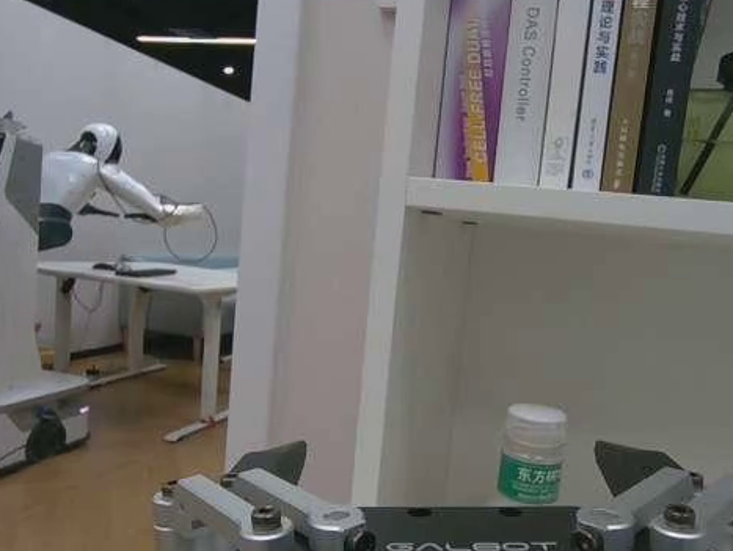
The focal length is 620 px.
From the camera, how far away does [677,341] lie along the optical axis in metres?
0.542

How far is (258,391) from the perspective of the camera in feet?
2.270

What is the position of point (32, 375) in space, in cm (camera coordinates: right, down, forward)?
(-131.4, 40.0, 251.9)

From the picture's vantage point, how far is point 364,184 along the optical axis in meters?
0.656

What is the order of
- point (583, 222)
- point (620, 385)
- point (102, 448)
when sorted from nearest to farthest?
point (583, 222) < point (620, 385) < point (102, 448)

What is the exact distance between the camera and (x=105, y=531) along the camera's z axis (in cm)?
202.4

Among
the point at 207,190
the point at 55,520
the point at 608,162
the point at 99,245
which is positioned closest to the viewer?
the point at 608,162

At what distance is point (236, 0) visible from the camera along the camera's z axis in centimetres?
620.9

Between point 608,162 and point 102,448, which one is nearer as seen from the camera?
point 608,162

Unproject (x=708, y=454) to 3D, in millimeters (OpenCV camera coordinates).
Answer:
(316, 165, 535)

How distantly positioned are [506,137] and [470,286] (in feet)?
0.709

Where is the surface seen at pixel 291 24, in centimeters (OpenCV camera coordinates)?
(-7.7, -26.2, 66.5)

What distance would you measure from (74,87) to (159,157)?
2.555 feet

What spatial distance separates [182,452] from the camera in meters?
2.722

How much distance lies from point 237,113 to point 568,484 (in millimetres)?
5342

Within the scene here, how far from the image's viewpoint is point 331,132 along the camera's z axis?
66.7 centimetres

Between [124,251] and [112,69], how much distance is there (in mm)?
1236

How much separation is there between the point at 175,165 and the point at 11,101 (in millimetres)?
1280

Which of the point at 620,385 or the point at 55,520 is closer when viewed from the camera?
the point at 620,385

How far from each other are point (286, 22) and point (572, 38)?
36.2 centimetres

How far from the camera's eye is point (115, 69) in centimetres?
437.9

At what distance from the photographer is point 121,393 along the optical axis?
350.2cm

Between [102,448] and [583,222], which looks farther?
[102,448]
